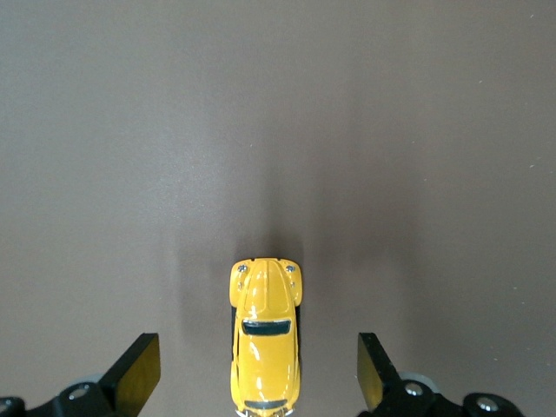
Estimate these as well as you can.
remaining gripper advance to the yellow beetle car at pixel [265, 284]	0.05 m
